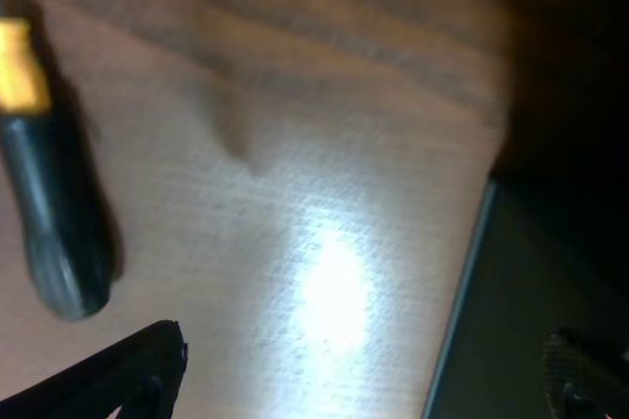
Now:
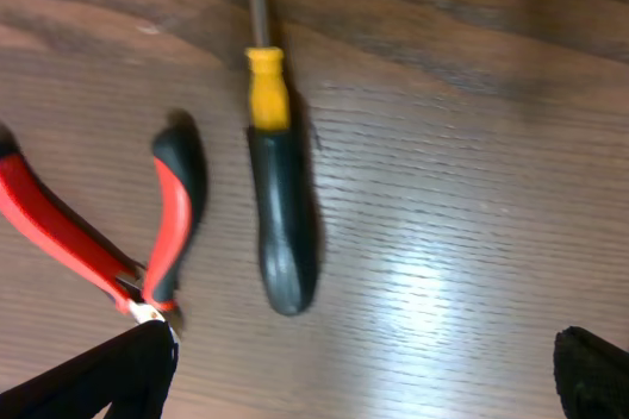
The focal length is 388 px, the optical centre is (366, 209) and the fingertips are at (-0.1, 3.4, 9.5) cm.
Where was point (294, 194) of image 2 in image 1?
[62, 185]
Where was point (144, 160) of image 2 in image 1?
out of view
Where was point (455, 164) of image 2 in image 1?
[249, 157]
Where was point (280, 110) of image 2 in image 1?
[29, 90]
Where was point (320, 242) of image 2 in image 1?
[117, 240]
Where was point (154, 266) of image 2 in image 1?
out of view
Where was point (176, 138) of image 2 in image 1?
out of view
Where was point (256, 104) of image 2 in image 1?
out of view
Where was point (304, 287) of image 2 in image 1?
[84, 288]
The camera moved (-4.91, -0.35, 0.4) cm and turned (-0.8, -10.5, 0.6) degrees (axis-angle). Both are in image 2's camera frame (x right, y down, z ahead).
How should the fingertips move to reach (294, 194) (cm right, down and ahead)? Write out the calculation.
In image 1: (62, 185)
Lens distortion: small
Corrected for the turn = (62, 185) rotated by (0.8, 10.5, -0.6) degrees = (163, 185)
Shift in x = 163 − 294 = -131 px
Pixels from centre = 163 − 366 = -203 px
Depth = (focal length × move right − pixels from centre × move ahead) ÷ shift = (388 × (-4.91) − (-203) × 0.4) ÷ (-131) = (-1905.08 − (-81.2)) ÷ (-131) = -1823.88 ÷ (-131) = 13.9 cm
Right of the camera = (x − centre x) × depth ÷ focal length = (294 − 366) × 13.9 ÷ 388 = -2.6 cm
Down from the camera = (y − centre y) × depth ÷ focal length = (194 − 209) × 13.9 ÷ 388 = -0.5 cm
Offset = (right, down, depth) − fingertips = (-2.6, -0.5, 13.9) − (-0.1, 3.4, 9.5) = (-2.5, -3.9, 4.4) cm
If I closed now, would that point be between the fingertips? no
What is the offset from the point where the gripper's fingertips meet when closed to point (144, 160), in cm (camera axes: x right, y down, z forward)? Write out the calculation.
In image 1: out of view, so can't triangulate
Estimated depth ≈ 14.9 cm
Right of the camera = (x − centre x) × depth ÷ focal length = (144 − 366) × 14.9 ÷ 388 = -8.5 cm
Down from the camera = (y − centre y) × depth ÷ focal length = (160 − 209) × 14.9 ÷ 388 = -1.9 cm
Offset = (right, down, depth) − fingertips = (-8.5, -1.9, 14.9) − (-0.1, 3.4, 9.5) = (-8.4, -5.3, 5.4) cm
If I closed now, would that point be between the fingertips? no
